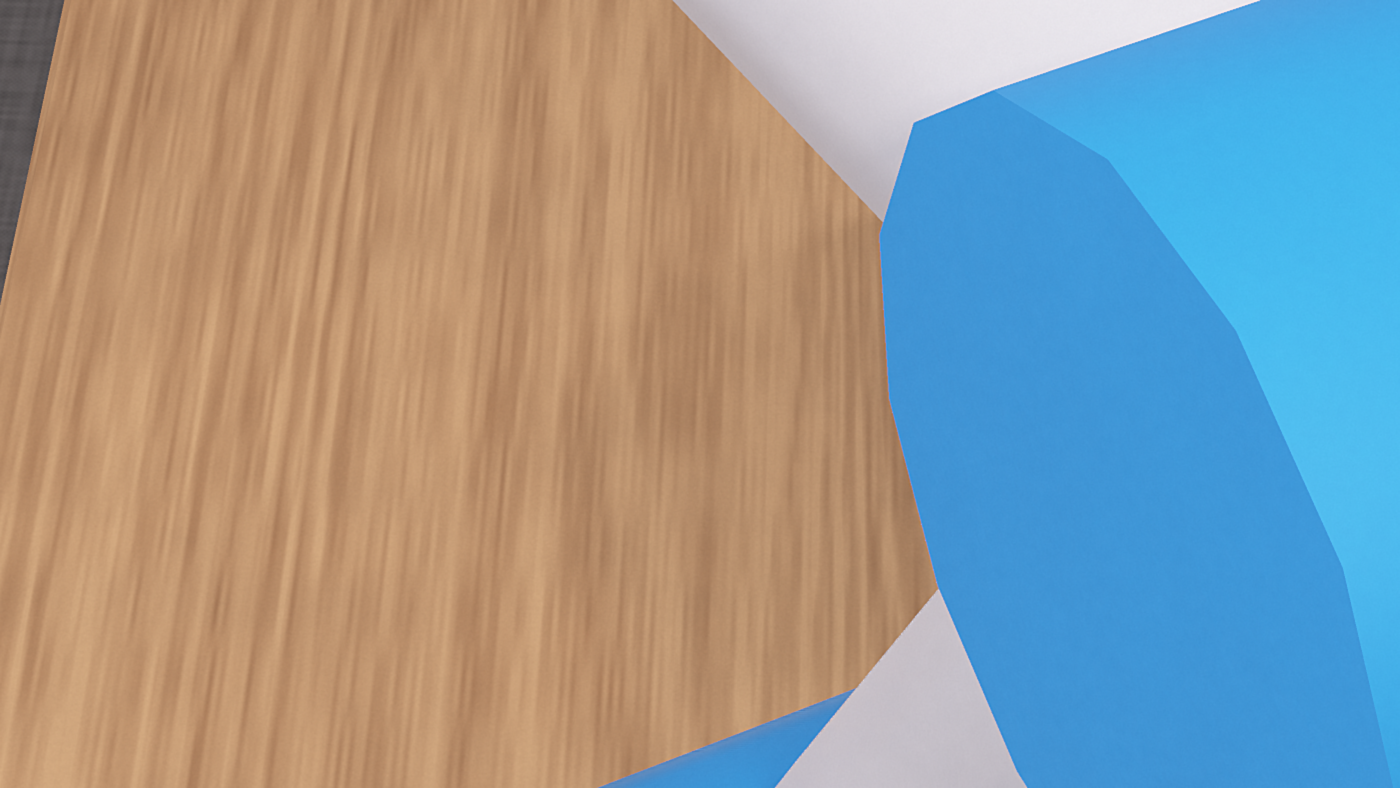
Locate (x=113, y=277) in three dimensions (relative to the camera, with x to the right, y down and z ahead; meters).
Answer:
(-0.117, -0.023, 0.720)

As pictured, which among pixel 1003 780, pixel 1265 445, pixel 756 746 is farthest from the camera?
pixel 756 746

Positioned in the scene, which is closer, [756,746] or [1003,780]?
[1003,780]

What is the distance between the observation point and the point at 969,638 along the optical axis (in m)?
0.268

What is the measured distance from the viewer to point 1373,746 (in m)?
0.210

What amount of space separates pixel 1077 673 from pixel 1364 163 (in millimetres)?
48

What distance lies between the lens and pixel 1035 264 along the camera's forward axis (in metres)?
0.233

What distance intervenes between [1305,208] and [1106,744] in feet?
0.163

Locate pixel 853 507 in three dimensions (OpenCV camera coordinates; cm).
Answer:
(2.9, 2.1, 68.4)

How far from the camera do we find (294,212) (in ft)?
2.401

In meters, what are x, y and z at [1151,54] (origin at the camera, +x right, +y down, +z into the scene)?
(0.029, -0.022, 0.231)

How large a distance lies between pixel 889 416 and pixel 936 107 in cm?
43.1

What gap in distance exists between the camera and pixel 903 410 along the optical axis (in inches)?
10.44

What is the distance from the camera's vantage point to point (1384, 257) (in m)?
0.213

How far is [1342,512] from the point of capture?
0.207 m

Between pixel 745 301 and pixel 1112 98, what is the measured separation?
49.2cm

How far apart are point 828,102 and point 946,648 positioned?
0.188ft

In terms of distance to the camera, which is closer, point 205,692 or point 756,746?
point 756,746

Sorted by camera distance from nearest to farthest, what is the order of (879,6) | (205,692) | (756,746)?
(879,6) → (756,746) → (205,692)

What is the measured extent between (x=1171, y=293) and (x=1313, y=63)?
0.066 ft

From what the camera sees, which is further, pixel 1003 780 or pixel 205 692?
pixel 205 692

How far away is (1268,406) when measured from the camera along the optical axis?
0.684 feet

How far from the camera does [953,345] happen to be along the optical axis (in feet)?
0.825
